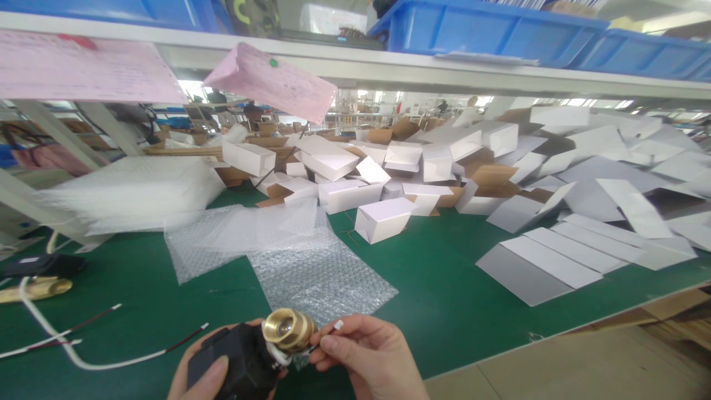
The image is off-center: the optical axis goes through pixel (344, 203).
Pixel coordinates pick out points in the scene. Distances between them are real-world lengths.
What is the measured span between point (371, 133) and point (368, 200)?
0.435 m

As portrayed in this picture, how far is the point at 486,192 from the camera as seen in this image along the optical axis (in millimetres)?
592

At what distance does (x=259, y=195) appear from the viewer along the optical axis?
2.478 ft

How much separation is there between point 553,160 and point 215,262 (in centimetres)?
96.6

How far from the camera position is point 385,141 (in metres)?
0.783

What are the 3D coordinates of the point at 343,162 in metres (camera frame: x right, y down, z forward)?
(-0.002, -0.155, 0.505)

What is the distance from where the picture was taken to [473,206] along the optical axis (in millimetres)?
538

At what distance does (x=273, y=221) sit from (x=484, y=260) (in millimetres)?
493

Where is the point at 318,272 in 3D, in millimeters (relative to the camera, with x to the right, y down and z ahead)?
(-53, 188, 359)

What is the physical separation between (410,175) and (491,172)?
228mm

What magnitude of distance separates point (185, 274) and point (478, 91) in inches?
38.40

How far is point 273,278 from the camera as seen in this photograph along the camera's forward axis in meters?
0.342

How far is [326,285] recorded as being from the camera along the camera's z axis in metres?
0.332

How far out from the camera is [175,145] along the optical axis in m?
0.621

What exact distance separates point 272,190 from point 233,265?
1.106 feet

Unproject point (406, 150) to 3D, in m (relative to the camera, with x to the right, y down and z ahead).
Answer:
(0.203, -0.229, 0.578)

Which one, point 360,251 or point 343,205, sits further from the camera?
point 343,205

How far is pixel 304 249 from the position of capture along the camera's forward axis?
403mm

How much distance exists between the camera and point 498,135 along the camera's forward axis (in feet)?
1.772
